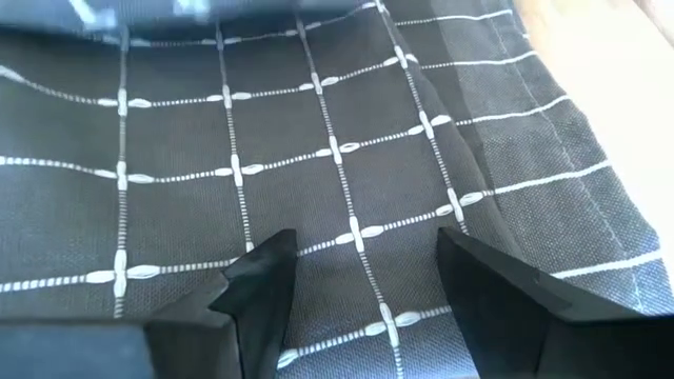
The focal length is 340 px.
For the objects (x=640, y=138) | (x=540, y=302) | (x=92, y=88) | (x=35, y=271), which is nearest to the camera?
(x=540, y=302)

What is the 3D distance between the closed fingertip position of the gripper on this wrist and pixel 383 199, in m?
0.02

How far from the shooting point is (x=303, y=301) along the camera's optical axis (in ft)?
0.31

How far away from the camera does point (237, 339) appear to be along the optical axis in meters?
0.06

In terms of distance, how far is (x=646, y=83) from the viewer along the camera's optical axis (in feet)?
0.55

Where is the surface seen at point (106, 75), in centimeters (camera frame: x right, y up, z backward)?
(-8.2, 4.2, -12.2)

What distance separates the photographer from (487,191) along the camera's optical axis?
0.367ft

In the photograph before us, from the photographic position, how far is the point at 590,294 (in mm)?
65

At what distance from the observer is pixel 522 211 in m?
0.11

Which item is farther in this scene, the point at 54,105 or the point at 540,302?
the point at 54,105

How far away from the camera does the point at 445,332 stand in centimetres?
9.4

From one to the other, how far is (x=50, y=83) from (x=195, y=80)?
0.151 ft

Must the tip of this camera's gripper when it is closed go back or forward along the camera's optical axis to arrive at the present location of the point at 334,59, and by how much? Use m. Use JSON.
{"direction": "forward", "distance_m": 0.024}

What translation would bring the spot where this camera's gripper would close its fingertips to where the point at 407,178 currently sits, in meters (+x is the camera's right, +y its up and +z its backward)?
(0.013, 0.022, -0.003)

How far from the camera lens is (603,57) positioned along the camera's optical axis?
0.569ft

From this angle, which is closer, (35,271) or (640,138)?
(35,271)

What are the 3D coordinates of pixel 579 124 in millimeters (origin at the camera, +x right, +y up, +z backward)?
(94, 25, -129)

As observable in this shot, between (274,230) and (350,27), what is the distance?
89mm

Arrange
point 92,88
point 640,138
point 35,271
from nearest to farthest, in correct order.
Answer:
1. point 35,271
2. point 92,88
3. point 640,138

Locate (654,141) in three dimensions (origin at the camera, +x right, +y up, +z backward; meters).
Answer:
(0.142, 0.022, -0.150)

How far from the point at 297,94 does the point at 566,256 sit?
0.347 feet

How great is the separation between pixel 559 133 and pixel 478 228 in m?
0.06

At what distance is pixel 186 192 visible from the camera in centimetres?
10.7

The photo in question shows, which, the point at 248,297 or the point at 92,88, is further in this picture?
the point at 92,88

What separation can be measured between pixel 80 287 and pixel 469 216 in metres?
0.11

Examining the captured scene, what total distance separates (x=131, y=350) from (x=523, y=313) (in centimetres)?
6.5

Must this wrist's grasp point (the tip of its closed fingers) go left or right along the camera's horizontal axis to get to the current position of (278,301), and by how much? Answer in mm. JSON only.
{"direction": "left", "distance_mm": 24}
